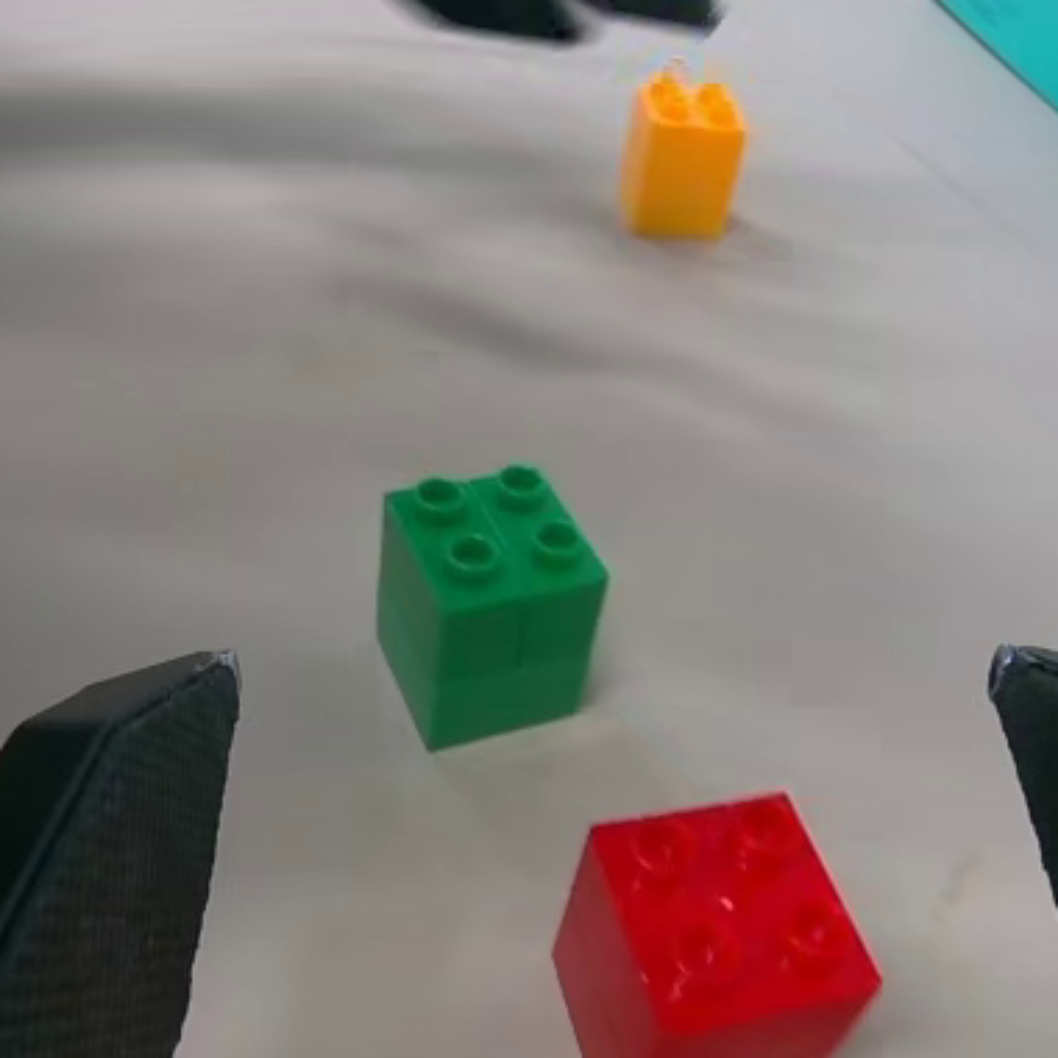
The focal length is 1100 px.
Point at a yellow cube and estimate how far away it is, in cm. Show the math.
Location: (686, 154)
Edges: (673, 236), (692, 81)
Apparent size = sqrt((692 - 673)**2 + (236 - 81)**2) = 156 px
Real size ~ 4.9 cm
Distance = focal length * real size / apparent size = 1100 * 4.9 / 156 = 34.6 cm
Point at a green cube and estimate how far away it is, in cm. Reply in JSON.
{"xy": [485, 605], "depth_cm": 17.7}
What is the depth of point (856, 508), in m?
0.256
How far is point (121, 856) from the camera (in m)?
0.072
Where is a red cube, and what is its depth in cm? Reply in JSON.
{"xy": [714, 959], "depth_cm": 13.4}
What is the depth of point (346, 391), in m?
0.265
